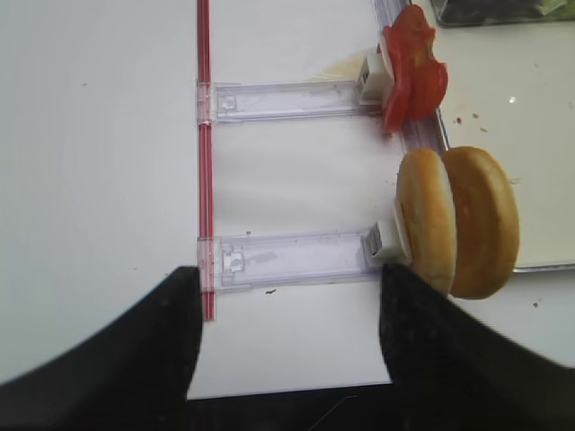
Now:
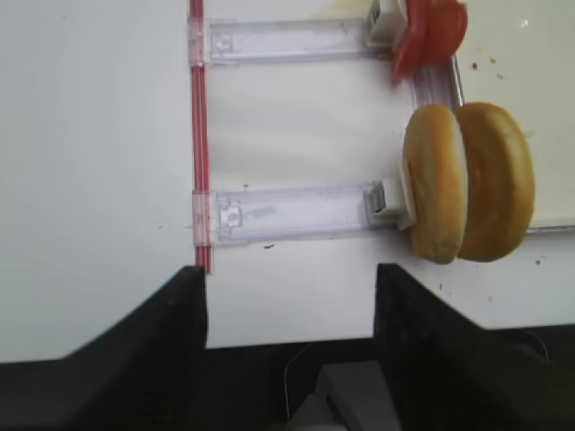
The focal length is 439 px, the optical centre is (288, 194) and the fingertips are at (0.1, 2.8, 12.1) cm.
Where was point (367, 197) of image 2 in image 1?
[365, 241]
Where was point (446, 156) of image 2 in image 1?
[433, 190]
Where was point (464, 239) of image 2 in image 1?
[457, 271]
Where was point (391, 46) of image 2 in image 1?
[381, 103]
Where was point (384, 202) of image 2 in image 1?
[380, 243]
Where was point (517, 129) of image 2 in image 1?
[498, 168]
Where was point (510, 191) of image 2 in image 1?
[496, 224]
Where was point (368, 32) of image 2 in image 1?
[360, 92]
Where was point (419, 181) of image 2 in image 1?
[411, 220]
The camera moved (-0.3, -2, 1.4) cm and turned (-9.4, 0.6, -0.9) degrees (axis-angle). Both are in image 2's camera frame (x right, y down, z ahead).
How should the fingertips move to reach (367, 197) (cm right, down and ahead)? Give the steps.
Match in image 1: (365, 241)
Lens distortion: small
With the camera's turn undone = (365, 241) rotated by (9.4, -0.6, 0.9) degrees = (360, 170)
Disparity in y = 170 - 197 = -27 px
Pixels from centre = 170 - 194 = -24 px
Depth = (focal length * move down - pixels from centre * move ahead) / disparity = (439 * (-2) - (-24) * 1.4) / (-27) = (-878 - (-33.6)) / (-27) = -844.4 / (-27) = 31.3 cm
Right of the camera = (x - centre x) * depth / focal length = (367 - 288) * 31.3 / 439 = 5.6 cm
Down from the camera = (y - centre y) * depth / focal length = (197 - 194) * 31.3 / 439 = 0.2 cm
Offset = (right, down, depth) - fingertips = (5.6, 0.2, 31.3) - (0.1, 2.8, 12.1) = (5.5, -2.6, 19.2) cm
Between the fingers? no
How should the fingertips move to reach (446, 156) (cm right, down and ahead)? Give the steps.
Match in image 1: (433, 190)
Lens distortion: small
With the camera's turn undone = (433, 190) rotated by (9.4, -0.6, 0.9) degrees = (431, 120)
Disparity in y = 120 - 156 = -36 px
Pixels from centre = 120 - 194 = -74 px
Depth = (focal length * move down - pixels from centre * move ahead) / disparity = (439 * (-2) - (-74) * 1.4) / (-36) = (-878 - (-103.6)) / (-36) = -774.4 / (-36) = 21.5 cm
Right of the camera = (x - centre x) * depth / focal length = (446 - 288) * 21.5 / 439 = 7.7 cm
Down from the camera = (y - centre y) * depth / focal length = (156 - 194) * 21.5 / 439 = -1.9 cm
Offset = (right, down, depth) - fingertips = (7.7, -1.9, 21.5) - (0.1, 2.8, 12.1) = (7.6, -4.7, 9.4) cm
Between the fingers? no
